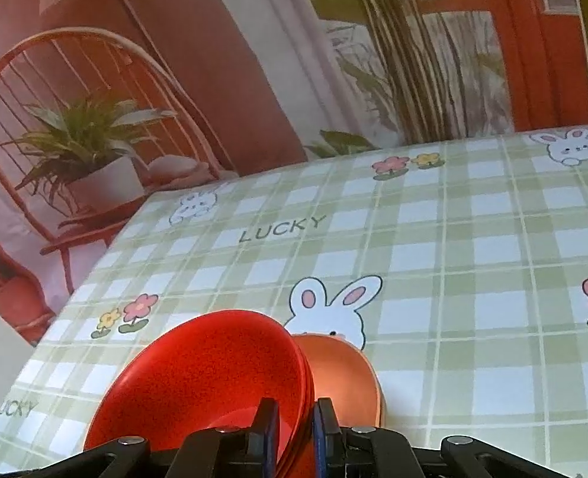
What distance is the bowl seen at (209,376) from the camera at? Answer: Around 20 cm.
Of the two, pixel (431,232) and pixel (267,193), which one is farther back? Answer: Pixel (267,193).
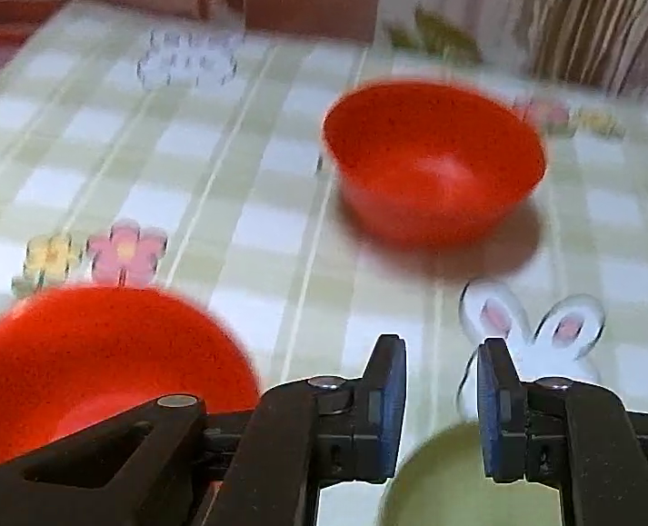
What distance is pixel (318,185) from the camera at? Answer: Around 36 cm.
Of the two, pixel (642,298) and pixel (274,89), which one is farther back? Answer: Pixel (274,89).
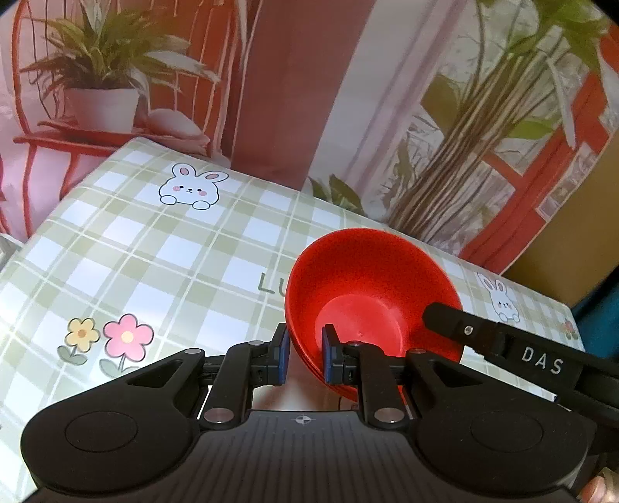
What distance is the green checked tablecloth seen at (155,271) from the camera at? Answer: Around 23 cm.
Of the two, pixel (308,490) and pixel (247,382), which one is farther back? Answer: Pixel (247,382).
